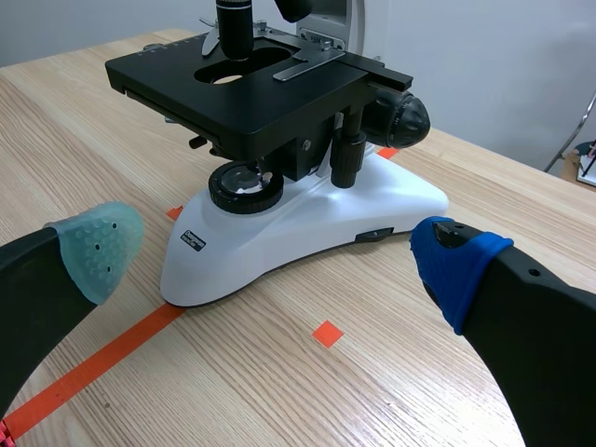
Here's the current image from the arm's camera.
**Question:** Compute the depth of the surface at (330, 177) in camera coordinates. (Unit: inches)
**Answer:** ~13.8 inches

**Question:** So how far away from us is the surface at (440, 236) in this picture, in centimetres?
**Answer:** ~10.5 centimetres

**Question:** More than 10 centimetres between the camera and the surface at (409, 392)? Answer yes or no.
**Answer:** yes

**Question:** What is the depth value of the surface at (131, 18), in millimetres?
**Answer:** ~1048 millimetres

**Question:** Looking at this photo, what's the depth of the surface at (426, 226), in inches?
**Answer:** ~4.5 inches

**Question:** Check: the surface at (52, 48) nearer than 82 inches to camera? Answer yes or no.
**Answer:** yes

